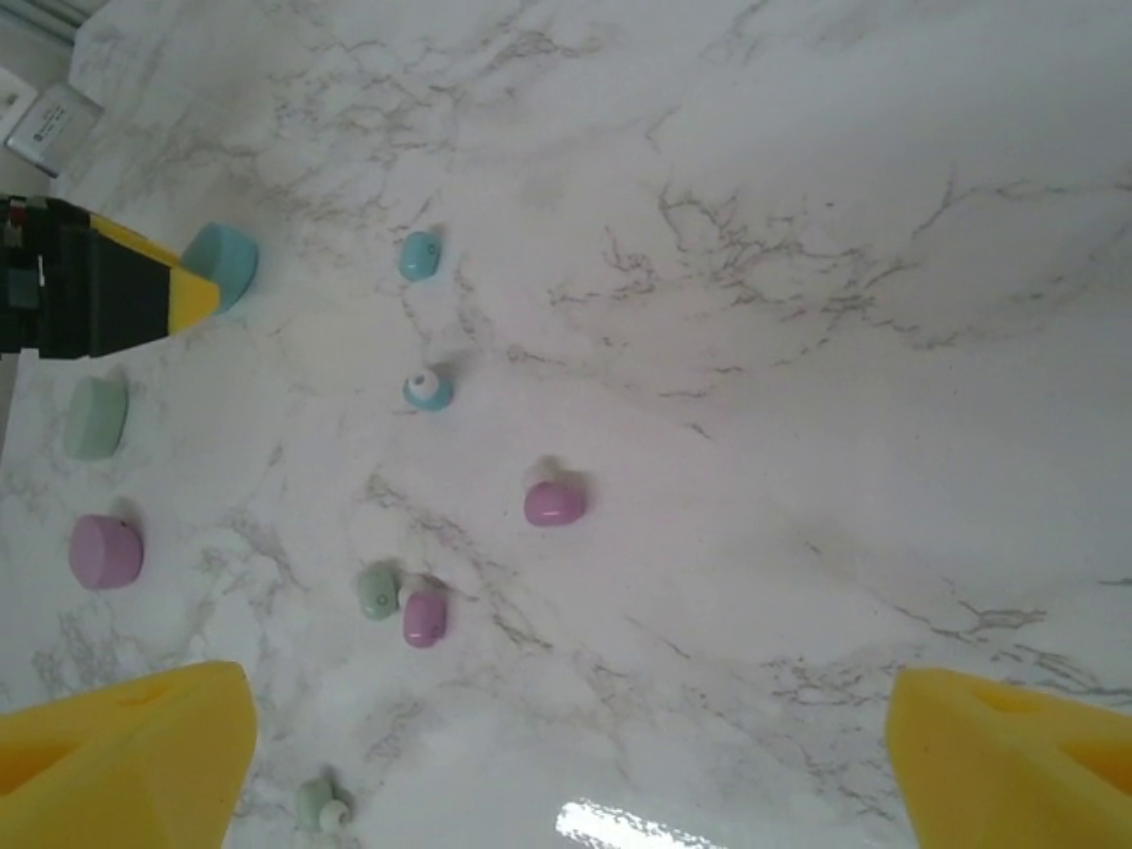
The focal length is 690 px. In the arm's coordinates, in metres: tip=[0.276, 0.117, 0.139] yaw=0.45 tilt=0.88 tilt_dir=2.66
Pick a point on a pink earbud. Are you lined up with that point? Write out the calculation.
Pink earbud: at (554, 503)
Going straight down, the gripper lands at: (837, 627)
Error right in the image ≈ -0.089 m
Error up in the image ≈ 0.039 m
Image right, in the arm's axes = (cos(yaw), sin(yaw)) = (cos(0.45), sin(0.45)) = (0.900, 0.435)
Image up, in the arm's axes = (-sin(yaw), cos(yaw)) = (-0.435, 0.900)
Move = error right × image right + error up × image up = -0.089 × (0.900, 0.435) + 0.039 × (-0.435, 0.900) = (-0.097, -0.004) m
New position = tip + move = (0.276, 0.117) + (-0.097, -0.004) = (0.179, 0.113) m
Length of the move = √((-0.097)² + (-0.004)²) = 0.097 m
Lined up (within 0.02 m)? 0.097 ≥ 0.02, so no
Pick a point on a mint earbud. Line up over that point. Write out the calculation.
Mint earbud: at (377, 589)
Going straight down, the gripper lands at: (837, 627)
Error right in the image ≈ -0.184 m
Error up in the image ≈ 0.009 m
Image right, in the arm's axes = (cos(yaw), sin(yaw)) = (cos(0.45), sin(0.45)) = (0.900, 0.435)
Image up, in the arm's axes = (-sin(yaw), cos(yaw)) = (-0.435, 0.900)
Move = error right × image right + error up × image up = -0.184 × (0.900, 0.435) + 0.009 × (-0.435, 0.900) = (-0.170, -0.072) m
New position = tip + move = (0.276, 0.117) + (-0.170, -0.072) = (0.106, 0.045) m
Length of the move = √((-0.170)² + (-0.072)²) = 0.185 m
Lined up before moving (within 0.02 m)? 0.185 ≥ 0.02, so no
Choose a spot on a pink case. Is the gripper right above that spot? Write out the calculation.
Pink case: at (105, 550)
Going straight down, the gripper lands at: (837, 627)
Error right in the image ≈ -0.432 m
Error up in the image ≈ 0.030 m
Image right, in the arm's axes = (cos(yaw), sin(yaw)) = (cos(0.45), sin(0.45)) = (0.900, 0.435)
Image up, in the arm's axes = (-sin(yaw), cos(yaw)) = (-0.435, 0.900)
Move = error right × image right + error up × image up = -0.432 × (0.900, 0.435) + 0.030 × (-0.435, 0.900) = (-0.402, -0.161) m
New position = tip + move = (0.276, 0.117) + (-0.402, -0.161) = (-0.126, -0.044) m
Length of the move = √((-0.402)² + (-0.161)²) = 0.433 m
Lined up (within 0.02 m)? 0.433 ≥ 0.02, so no
